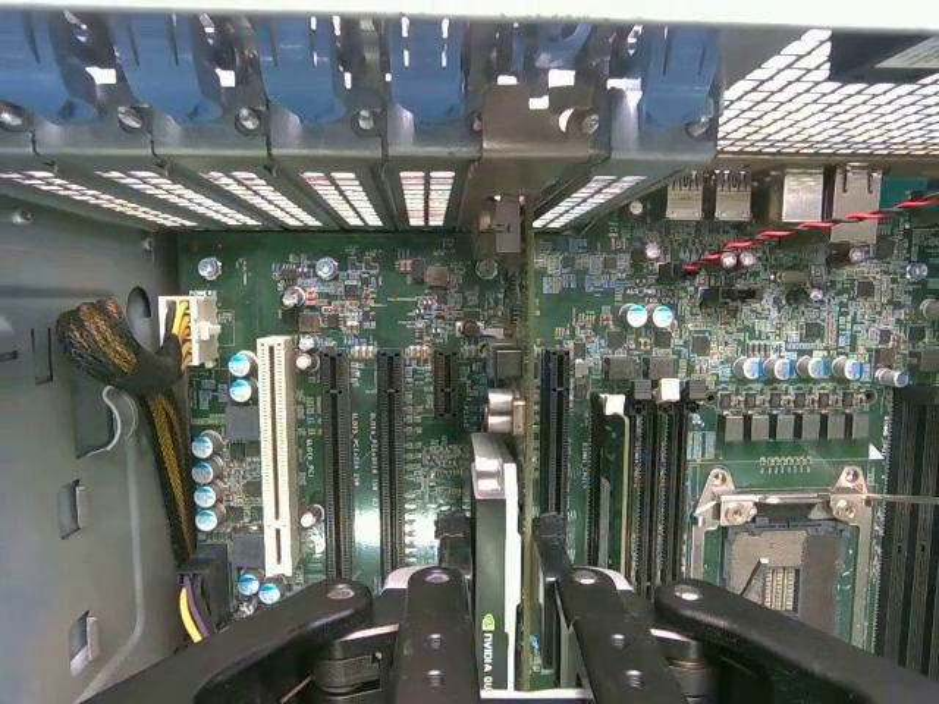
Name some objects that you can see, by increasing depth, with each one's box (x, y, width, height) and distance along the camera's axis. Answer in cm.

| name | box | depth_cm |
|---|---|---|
| blue plastic clip | [110, 13, 113, 112] | 8.7 |
| blue plastic clip | [0, 12, 98, 113] | 8.7 |
| blue plastic clip | [255, 16, 91, 107] | 8.7 |
| blue plastic clip | [387, 19, 78, 106] | 9.2 |
| blue plastic clip | [635, 26, 84, 102] | 9.2 |
| blue plastic clip | [512, 23, 79, 59] | 9.4 |
| white pci slot | [257, 336, 42, 240] | 20.2 |
| black pcie slot | [320, 349, 35, 229] | 21.1 |
| black pcie slot | [433, 351, 26, 68] | 21.4 |
| black pcie slot | [377, 349, 28, 229] | 21.7 |
| black pcie slot | [538, 351, 33, 165] | 21.9 |
| green motherboard | [179, 210, 760, 440] | 22.5 |
| black ram slot | [876, 387, 63, 292] | 23.8 |

